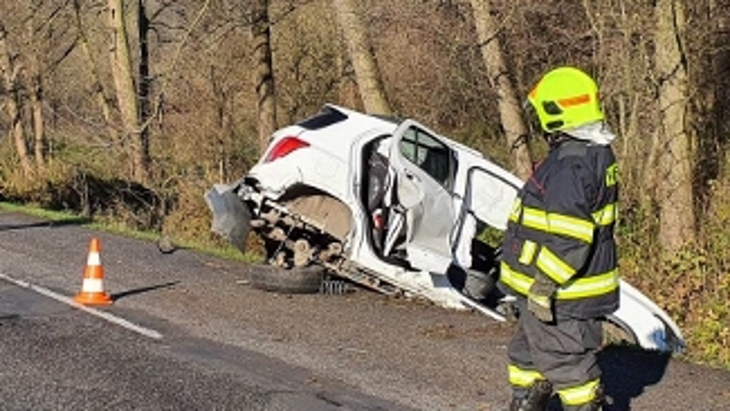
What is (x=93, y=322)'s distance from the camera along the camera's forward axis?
814 cm

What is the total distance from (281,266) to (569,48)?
23.3ft

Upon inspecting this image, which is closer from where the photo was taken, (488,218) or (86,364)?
(86,364)

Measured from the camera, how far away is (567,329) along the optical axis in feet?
17.1

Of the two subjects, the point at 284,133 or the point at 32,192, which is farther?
the point at 32,192

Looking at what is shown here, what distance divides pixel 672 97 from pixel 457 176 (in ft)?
9.58

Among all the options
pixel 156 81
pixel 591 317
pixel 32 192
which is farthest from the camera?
pixel 32 192

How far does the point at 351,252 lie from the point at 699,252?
3.27m

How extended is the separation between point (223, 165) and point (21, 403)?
13.7 metres

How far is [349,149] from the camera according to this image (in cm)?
898

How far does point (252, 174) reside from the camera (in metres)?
9.45

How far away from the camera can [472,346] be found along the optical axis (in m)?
7.92

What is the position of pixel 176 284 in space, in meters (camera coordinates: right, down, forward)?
(-1.85, 0.77, 10.35)

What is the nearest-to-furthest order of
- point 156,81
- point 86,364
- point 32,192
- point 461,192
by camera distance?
1. point 86,364
2. point 461,192
3. point 156,81
4. point 32,192

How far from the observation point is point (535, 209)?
5.19 m

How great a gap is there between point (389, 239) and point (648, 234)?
12.8 feet

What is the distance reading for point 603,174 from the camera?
515cm

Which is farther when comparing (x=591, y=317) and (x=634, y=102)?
(x=634, y=102)

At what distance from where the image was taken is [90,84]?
23.9 metres

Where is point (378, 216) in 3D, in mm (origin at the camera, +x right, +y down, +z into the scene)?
(105, 93, 9006)

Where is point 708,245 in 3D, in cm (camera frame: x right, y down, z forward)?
(325, 38, 1061)

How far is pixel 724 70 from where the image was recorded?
48.9ft

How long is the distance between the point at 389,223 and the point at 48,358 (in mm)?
3213
